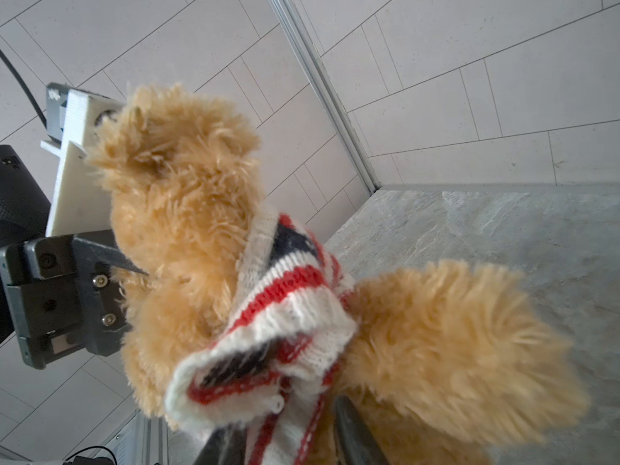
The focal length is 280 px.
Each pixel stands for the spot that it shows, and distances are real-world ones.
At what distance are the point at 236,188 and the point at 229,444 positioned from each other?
2.82 inches

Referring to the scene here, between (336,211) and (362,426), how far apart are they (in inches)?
28.98

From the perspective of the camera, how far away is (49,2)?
48.5 centimetres

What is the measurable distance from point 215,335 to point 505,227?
48.2cm

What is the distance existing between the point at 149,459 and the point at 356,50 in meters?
0.84

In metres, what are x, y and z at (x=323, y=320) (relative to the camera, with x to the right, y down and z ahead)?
(0.003, 0.023, 0.077)

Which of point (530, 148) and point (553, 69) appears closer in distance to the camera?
point (553, 69)

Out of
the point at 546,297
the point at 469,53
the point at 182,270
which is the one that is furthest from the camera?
the point at 469,53

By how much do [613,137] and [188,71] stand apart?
702 millimetres

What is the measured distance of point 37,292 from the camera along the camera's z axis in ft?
0.43

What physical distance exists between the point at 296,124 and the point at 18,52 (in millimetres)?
536

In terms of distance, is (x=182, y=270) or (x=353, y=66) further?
(x=353, y=66)

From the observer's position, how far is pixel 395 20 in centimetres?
50.5

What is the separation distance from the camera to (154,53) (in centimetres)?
56.3

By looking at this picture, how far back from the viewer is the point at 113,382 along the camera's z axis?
1.900 ft

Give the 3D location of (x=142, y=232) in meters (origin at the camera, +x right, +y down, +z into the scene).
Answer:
(-0.062, 0.000, 0.098)

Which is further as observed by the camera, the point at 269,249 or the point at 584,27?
the point at 584,27

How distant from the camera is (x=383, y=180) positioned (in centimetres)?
79.5

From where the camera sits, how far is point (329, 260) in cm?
10.2

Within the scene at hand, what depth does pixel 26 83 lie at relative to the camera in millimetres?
480

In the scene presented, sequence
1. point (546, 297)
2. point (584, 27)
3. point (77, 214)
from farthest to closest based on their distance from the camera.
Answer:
point (584, 27), point (546, 297), point (77, 214)

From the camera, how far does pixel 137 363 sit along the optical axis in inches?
3.81

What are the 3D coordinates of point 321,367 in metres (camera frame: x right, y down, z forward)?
(0.003, 0.038, 0.081)
